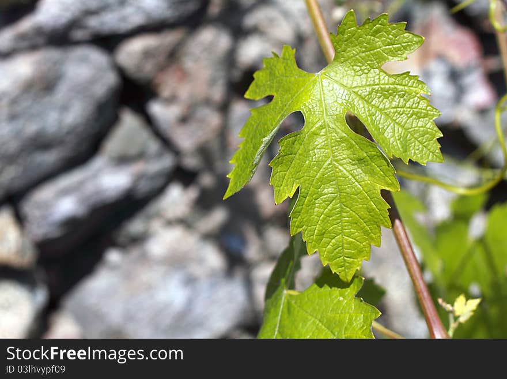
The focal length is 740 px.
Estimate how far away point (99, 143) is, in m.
0.82
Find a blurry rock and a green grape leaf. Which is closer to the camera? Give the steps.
Blurry rock: at (162, 292), depth ~ 84.5 cm
Green grape leaf: at (332, 144), depth ~ 34.8 cm
Compare the depths: 34.8 < 84.5
Closer to the camera: green grape leaf
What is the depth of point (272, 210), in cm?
82.6
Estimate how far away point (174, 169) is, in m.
0.85
